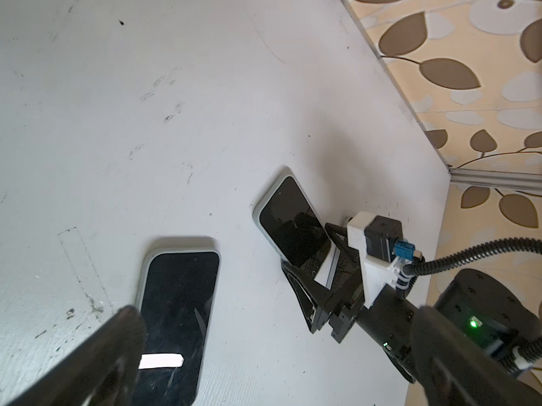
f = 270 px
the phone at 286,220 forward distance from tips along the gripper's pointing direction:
22.0 cm
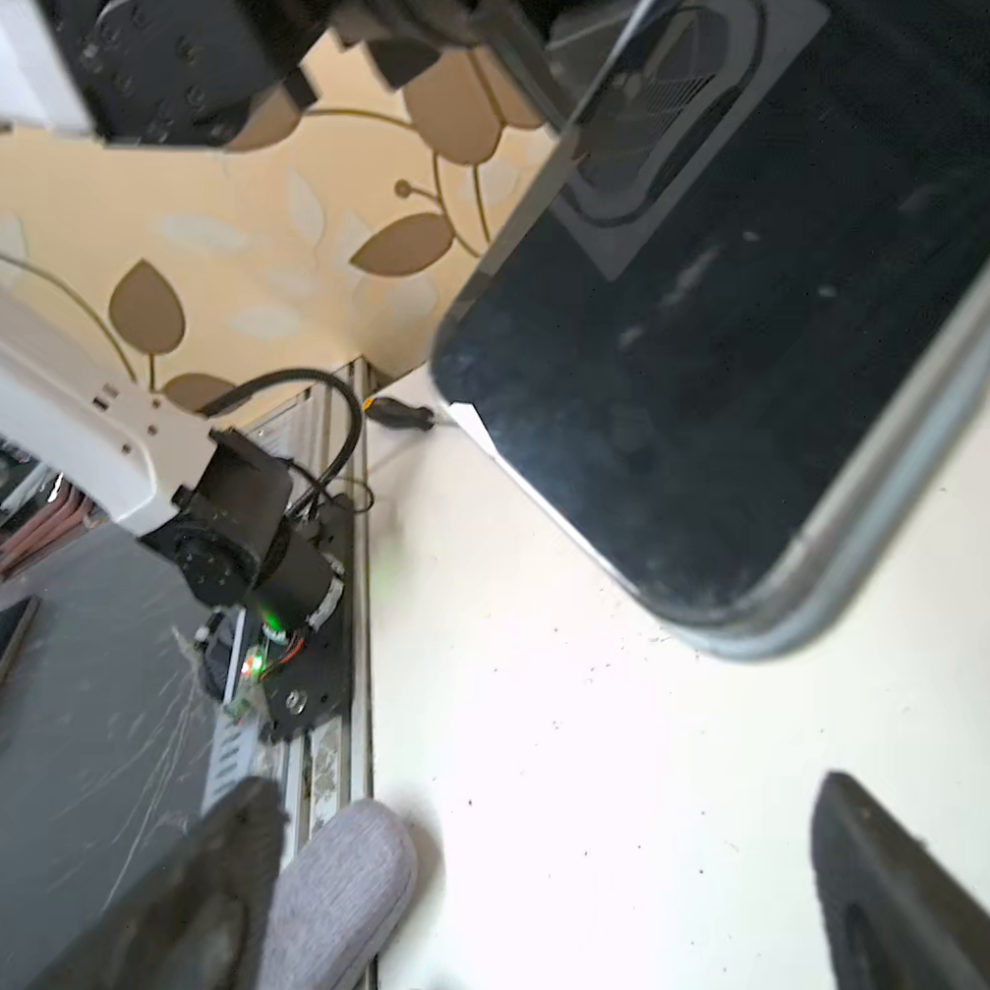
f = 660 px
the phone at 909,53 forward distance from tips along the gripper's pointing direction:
2.8 cm
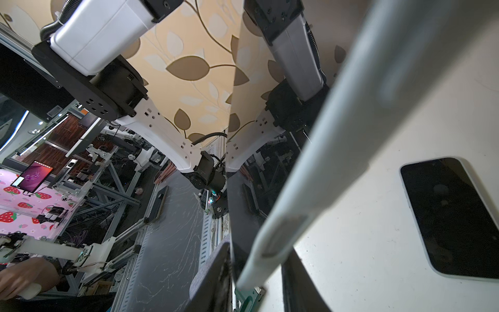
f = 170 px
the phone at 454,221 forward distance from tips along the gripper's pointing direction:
10.1 cm
